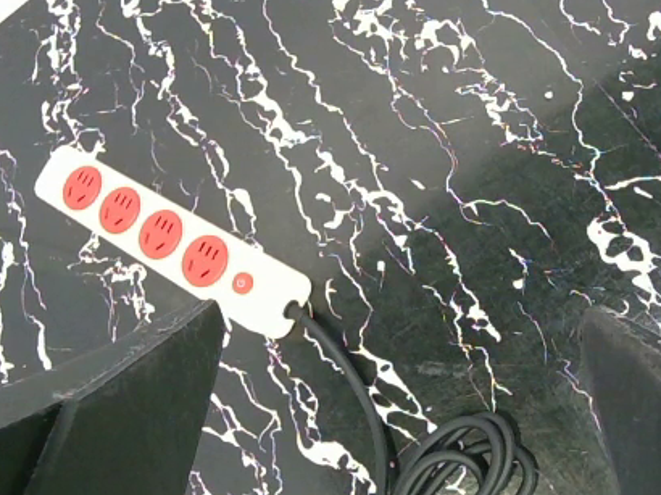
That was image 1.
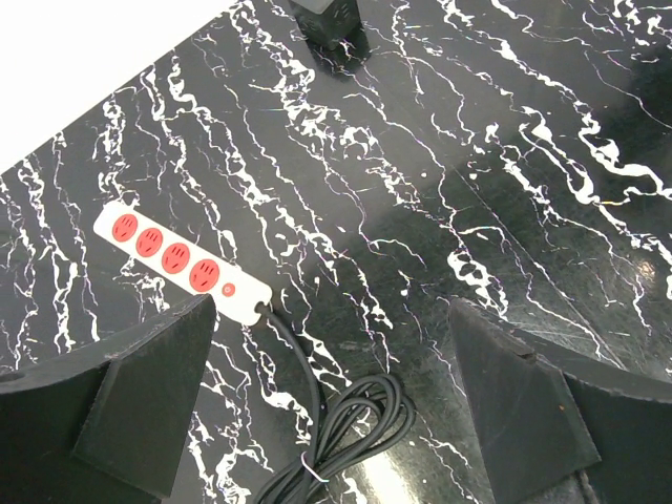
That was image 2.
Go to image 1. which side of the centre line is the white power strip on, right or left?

Left.

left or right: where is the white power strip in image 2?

Left.

